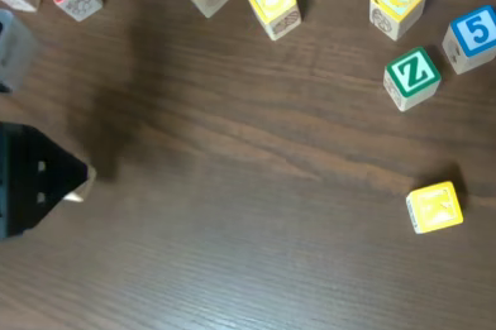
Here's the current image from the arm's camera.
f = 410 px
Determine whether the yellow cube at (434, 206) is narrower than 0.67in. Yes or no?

No

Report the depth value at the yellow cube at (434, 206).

287mm

